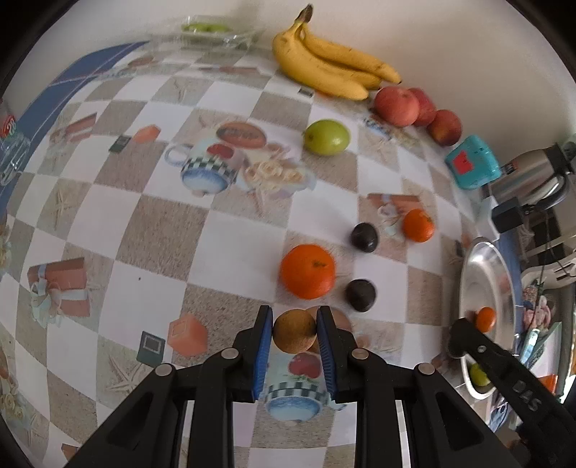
Measured from the camera, the small brown round fruit at 294,332 is 11 cm away.
The depth of the green fruit at 327,137 is 19 cm.
For pixel 181,376 versus pixel 265,206, closer to the camera is pixel 181,376.
Looking at pixel 282,424 and pixel 337,142, the one further back is pixel 337,142.
The distance from the camera to pixel 321,86 is 25 cm.
The real-world distance between the green fruit at 327,137 and the small brown round fruit at 294,332 is approximately 18 cm.
The segment joining pixel 282,424 and pixel 181,376 has a length of 12 cm.
The straight-line distance between pixel 339,321 and pixel 337,142 is 17 cm.
